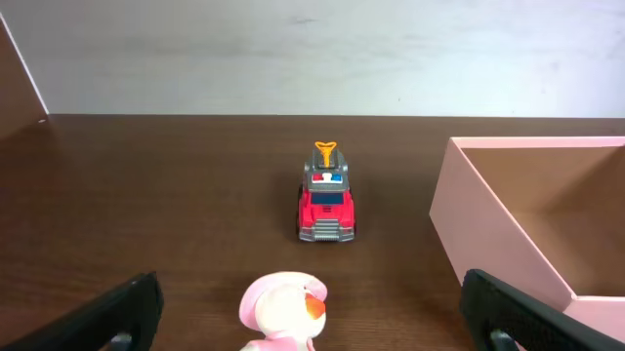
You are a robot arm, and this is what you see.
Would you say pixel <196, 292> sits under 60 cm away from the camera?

yep

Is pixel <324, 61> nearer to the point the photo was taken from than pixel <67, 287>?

nope

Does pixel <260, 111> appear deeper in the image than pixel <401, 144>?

yep

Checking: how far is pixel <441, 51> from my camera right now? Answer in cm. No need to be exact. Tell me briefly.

About 56 cm from the camera.

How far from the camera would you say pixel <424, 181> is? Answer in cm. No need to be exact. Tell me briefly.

44 cm.

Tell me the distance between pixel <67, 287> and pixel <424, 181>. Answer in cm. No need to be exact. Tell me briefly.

Around 42 cm, point to point.

